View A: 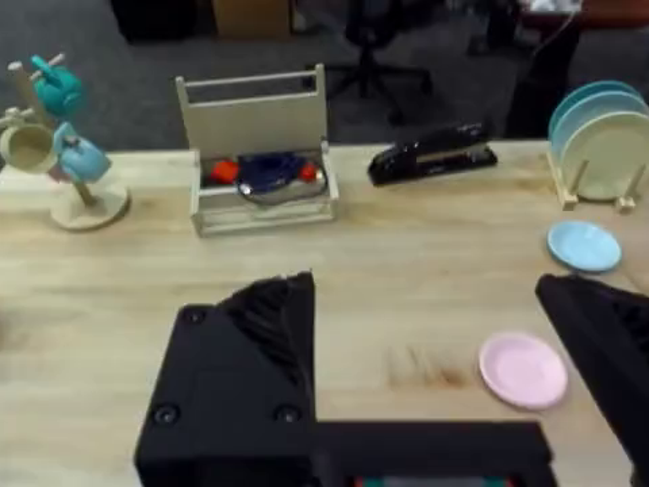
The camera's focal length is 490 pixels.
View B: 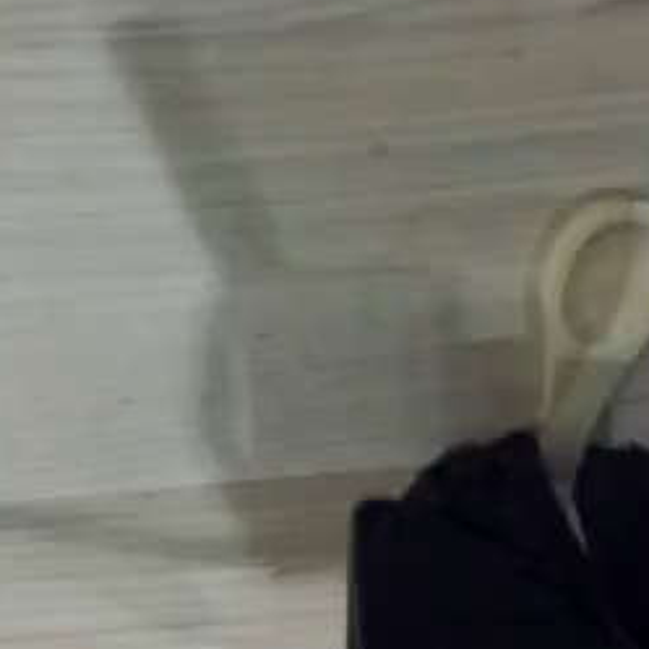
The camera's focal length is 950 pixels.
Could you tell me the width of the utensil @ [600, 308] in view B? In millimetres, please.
Approximately 24 mm.
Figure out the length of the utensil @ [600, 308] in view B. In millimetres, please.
51 mm end to end.
